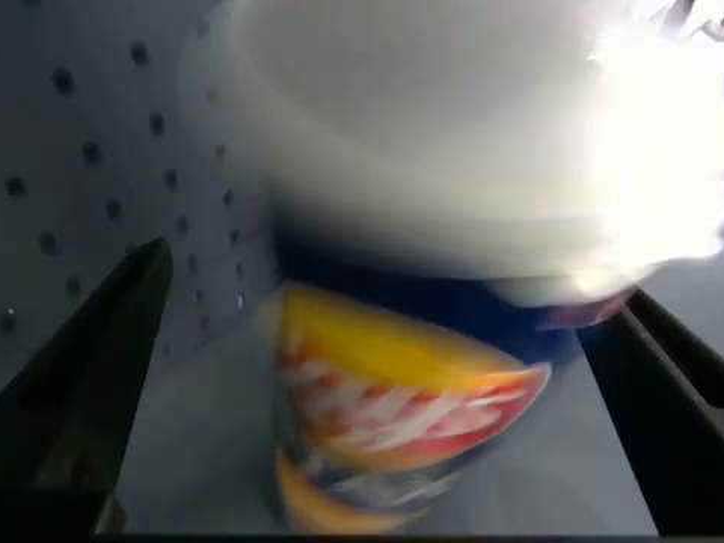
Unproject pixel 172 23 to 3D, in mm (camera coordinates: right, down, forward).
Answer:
(-75, -98, 191)

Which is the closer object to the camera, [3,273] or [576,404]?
[3,273]

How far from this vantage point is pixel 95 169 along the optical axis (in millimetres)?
196

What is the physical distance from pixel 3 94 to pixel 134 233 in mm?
77

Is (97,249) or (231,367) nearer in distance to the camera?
(97,249)

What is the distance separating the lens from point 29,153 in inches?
6.84

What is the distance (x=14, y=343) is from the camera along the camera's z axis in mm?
198

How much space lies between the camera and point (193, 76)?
0.687ft

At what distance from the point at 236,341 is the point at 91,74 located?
0.155 metres

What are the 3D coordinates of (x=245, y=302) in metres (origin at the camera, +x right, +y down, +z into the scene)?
(-0.070, 0.019, 0.290)

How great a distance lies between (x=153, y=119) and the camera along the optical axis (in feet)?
0.671

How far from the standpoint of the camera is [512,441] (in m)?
0.249

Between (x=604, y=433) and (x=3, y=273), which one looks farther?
(x=604, y=433)

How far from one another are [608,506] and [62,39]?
11.54 inches

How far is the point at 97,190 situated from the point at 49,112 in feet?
0.122

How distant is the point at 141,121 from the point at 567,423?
24.9 cm

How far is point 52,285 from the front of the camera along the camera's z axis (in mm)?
201

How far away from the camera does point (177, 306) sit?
0.835ft

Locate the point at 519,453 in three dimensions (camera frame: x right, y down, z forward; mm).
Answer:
(77, 89, 244)

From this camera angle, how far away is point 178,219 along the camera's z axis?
0.237m

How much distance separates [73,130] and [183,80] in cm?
5.0
